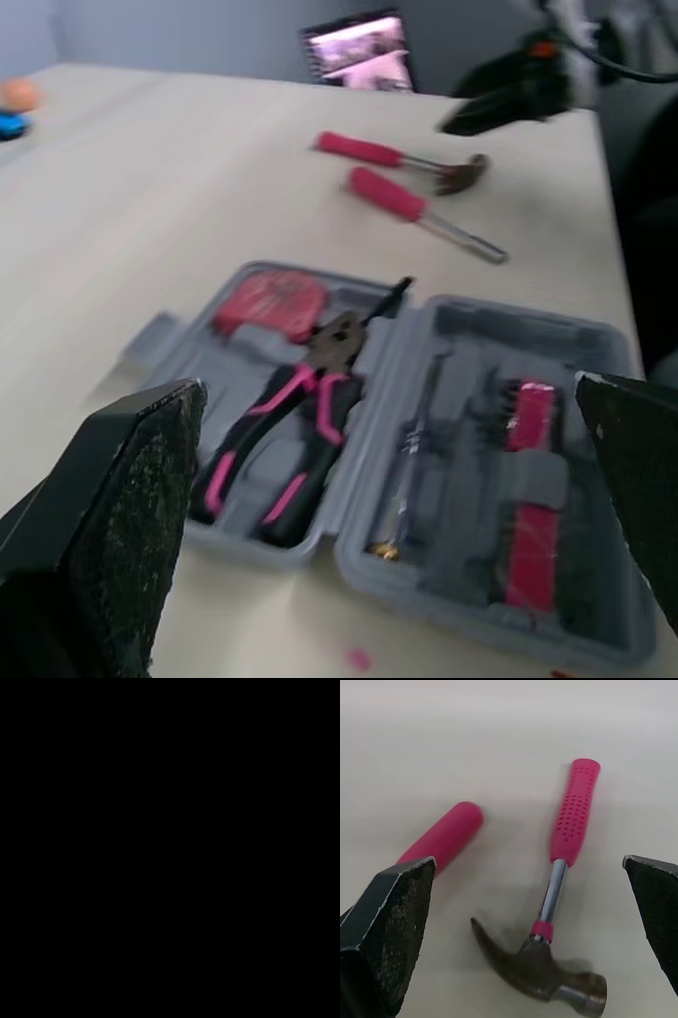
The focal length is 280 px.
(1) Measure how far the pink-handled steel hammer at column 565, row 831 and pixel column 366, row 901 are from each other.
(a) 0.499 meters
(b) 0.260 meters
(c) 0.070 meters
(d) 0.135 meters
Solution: (d)
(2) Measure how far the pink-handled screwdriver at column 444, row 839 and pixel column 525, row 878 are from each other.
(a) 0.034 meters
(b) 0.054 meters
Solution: (b)
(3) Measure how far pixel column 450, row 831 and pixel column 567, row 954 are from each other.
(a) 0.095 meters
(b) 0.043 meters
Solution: (a)
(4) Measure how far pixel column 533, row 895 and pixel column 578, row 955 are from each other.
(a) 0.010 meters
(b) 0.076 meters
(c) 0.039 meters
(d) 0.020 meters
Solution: (c)
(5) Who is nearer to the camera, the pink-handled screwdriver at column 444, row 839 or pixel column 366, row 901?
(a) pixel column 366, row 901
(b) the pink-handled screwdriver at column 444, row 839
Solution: (a)
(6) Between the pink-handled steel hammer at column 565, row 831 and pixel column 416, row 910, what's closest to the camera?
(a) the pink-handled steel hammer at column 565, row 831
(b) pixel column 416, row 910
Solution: (b)
